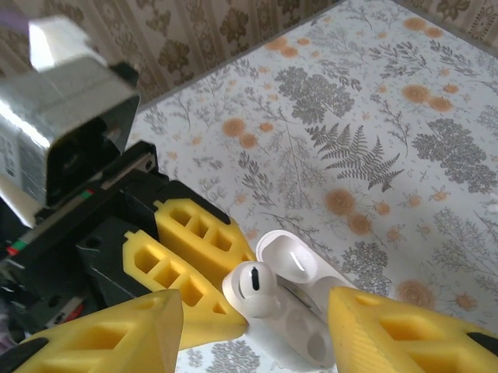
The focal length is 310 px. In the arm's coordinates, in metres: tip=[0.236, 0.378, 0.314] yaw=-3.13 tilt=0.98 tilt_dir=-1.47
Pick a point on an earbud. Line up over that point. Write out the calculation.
Earbud: pixel (258, 279)
Spot straight below the gripper: (266, 317)
Gap right in the image ≈ -0.002 m
Gap up in the image ≈ 0.013 m
Image right, in the arm's axes = (cos(yaw), sin(yaw)) = (cos(-3.13), sin(-3.13)) = (-1.000, -0.012)
Image up, in the arm's axes = (-sin(yaw), cos(yaw)) = (0.012, -1.000)
Move = gap right × image right + gap up × image up = -0.002 × (-1.000, -0.012) + 0.013 × (0.012, -1.000) = (0.002, -0.013) m
Target = tip + move = (0.236, 0.378) + (0.002, -0.013) = (0.238, 0.365) m
Length of the move = √(0.002² + (-0.013)²) = 0.013 m
Lined up to begin with (within 0.02 m)? 0.013 < 0.02, so yes
